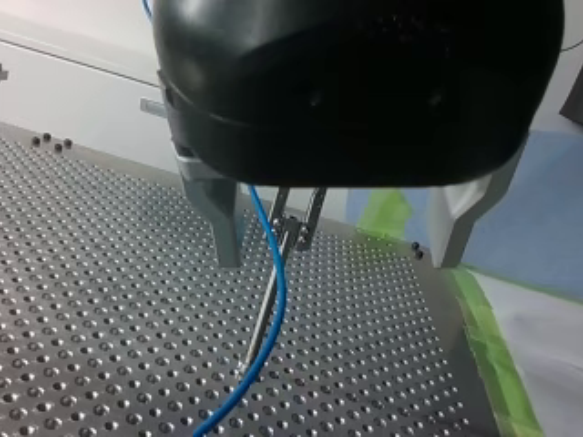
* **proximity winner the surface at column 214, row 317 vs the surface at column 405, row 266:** the surface at column 214, row 317
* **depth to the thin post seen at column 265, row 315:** 15.3in
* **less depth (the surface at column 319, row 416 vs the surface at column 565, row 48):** the surface at column 319, row 416
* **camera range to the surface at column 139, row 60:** 50.4in
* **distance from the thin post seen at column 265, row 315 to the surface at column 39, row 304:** 6.6in
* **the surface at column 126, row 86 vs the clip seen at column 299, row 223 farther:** the surface at column 126, row 86
